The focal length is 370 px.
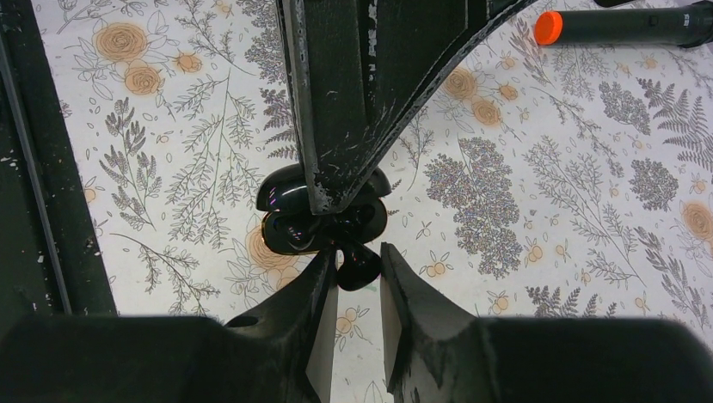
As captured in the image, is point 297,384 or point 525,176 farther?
point 525,176

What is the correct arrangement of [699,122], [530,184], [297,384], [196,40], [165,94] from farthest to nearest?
1. [699,122]
2. [530,184]
3. [196,40]
4. [165,94]
5. [297,384]

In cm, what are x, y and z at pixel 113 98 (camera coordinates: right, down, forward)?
(-19.4, -8.2, 29.7)

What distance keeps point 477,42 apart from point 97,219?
0.28 metres

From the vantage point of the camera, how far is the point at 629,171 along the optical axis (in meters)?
0.38

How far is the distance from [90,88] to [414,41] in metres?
0.29

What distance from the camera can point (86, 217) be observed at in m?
0.27

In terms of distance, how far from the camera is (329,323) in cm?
12.6

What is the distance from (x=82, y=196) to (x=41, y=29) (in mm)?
150

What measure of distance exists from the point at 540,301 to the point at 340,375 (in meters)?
0.18

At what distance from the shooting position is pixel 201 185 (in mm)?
289

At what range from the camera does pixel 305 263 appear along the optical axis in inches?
11.27

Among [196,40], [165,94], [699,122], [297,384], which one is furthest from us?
[699,122]

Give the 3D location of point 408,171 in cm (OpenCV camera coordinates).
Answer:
(4.6, -2.6, 32.8)

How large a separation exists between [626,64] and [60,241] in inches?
22.82

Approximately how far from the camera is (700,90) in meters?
0.44

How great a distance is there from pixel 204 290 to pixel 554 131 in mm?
355

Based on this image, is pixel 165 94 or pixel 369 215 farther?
pixel 165 94

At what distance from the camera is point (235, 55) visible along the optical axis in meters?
0.33

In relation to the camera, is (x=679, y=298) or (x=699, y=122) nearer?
(x=679, y=298)

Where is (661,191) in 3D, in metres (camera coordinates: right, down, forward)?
(0.317, -0.011, 0.379)

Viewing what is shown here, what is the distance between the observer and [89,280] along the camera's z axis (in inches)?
10.02

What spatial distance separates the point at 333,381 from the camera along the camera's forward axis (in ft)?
0.86
